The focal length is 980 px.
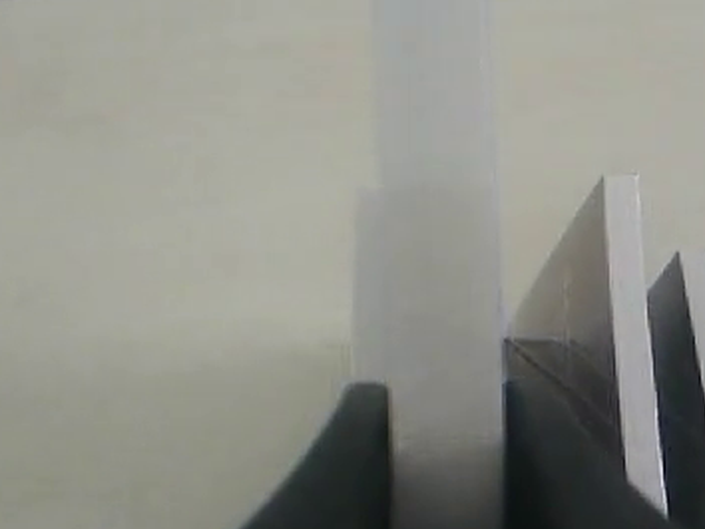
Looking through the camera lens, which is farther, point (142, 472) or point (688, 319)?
point (142, 472)

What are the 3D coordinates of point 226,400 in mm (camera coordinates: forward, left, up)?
(523, 65, -71)

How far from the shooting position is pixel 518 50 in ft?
1.916

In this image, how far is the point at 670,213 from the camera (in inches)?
21.07

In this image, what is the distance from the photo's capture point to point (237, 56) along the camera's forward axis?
23.70 inches

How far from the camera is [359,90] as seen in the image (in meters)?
0.585

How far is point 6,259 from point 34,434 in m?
0.102

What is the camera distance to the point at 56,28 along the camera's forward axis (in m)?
0.622

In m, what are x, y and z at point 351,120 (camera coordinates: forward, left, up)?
(0.578, 0.001, 0.085)

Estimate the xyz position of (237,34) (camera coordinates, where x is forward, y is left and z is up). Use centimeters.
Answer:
(60.8, 7.0, 14.1)

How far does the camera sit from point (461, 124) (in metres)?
0.098

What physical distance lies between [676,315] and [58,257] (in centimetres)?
36.8

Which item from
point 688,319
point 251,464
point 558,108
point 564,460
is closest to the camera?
point 564,460

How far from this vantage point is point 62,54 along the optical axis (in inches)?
24.17

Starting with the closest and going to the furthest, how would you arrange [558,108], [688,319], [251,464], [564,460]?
1. [564,460]
2. [688,319]
3. [251,464]
4. [558,108]

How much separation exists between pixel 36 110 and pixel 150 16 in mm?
89

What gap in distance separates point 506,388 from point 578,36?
0.511 meters

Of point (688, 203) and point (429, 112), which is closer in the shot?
point (429, 112)

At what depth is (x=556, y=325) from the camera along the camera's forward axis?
1.273 ft

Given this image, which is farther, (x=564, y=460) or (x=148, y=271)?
(x=148, y=271)

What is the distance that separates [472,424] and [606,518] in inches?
0.79

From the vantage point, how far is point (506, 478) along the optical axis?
0.102 m

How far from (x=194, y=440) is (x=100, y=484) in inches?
1.95
